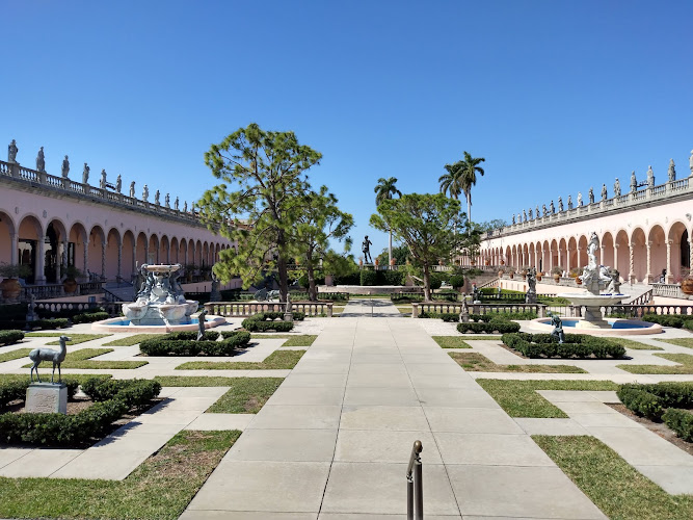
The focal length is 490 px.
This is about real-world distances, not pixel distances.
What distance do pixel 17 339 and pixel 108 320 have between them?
5094mm

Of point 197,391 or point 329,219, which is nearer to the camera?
point 197,391

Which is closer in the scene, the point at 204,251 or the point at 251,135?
the point at 251,135

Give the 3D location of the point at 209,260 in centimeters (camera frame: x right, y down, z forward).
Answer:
(-1899, 7, 6806)

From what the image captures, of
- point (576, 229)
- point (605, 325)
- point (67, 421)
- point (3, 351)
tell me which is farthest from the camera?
point (576, 229)

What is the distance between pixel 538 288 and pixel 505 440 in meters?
44.0

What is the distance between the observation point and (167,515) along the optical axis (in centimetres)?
508

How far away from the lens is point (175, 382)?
11.2 meters

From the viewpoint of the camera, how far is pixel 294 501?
5.36 meters

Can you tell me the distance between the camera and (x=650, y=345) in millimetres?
16906

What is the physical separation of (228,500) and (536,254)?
6655 centimetres

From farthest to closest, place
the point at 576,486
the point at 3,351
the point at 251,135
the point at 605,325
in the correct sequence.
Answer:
the point at 251,135 > the point at 605,325 > the point at 3,351 > the point at 576,486

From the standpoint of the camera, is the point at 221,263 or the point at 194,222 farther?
the point at 194,222

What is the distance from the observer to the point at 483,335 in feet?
65.4

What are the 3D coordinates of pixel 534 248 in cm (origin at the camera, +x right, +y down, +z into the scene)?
(2529, -161, 6612)

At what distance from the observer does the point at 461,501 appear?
5355 mm

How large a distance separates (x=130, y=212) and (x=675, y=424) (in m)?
42.9

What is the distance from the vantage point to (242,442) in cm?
722

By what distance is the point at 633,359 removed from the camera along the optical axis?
14.5 m

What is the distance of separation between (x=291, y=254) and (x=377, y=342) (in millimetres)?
12757

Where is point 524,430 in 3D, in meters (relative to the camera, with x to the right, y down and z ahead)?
(2.84, 2.71, 7.85)

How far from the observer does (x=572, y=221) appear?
52.4 meters

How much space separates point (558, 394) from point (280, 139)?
72.9ft
